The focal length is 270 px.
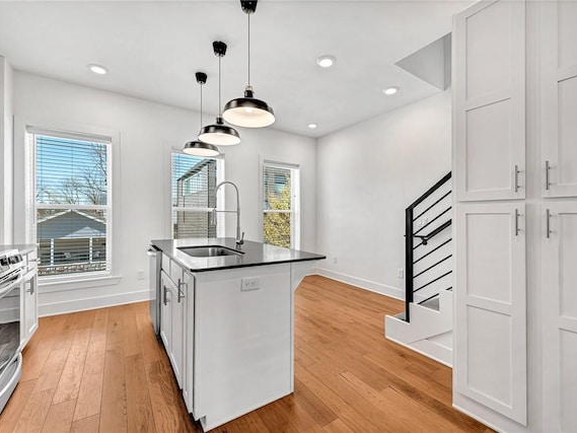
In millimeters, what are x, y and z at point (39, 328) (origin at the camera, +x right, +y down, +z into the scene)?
(-2696, 1208, 2989)

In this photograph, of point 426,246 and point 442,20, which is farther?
point 426,246

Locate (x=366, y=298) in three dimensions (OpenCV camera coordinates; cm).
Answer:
(116, 122, 407)

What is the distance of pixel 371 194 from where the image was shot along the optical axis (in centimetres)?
453

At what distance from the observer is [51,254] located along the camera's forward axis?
3.42 meters

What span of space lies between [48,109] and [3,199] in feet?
3.86

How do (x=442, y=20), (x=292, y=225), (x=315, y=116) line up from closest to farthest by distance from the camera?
(x=442, y=20), (x=315, y=116), (x=292, y=225)

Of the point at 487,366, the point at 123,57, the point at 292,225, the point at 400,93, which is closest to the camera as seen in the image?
the point at 487,366

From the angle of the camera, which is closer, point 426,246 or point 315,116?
point 426,246

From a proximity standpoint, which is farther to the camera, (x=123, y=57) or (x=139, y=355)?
(x=123, y=57)

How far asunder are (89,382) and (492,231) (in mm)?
2907

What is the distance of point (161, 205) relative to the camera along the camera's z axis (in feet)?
13.2

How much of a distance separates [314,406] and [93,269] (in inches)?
133

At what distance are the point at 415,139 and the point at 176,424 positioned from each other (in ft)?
13.3

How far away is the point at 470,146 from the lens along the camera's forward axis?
170 cm

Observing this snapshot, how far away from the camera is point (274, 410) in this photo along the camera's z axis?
1.74 m

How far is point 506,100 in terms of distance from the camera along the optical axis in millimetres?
1538

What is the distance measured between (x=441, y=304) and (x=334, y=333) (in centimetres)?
109

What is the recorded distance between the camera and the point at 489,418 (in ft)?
5.31

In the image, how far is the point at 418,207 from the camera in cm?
378

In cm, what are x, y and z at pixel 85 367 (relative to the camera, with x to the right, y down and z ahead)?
(-163, 122, 222)

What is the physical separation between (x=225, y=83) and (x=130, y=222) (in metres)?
2.25

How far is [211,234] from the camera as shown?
14.8 ft
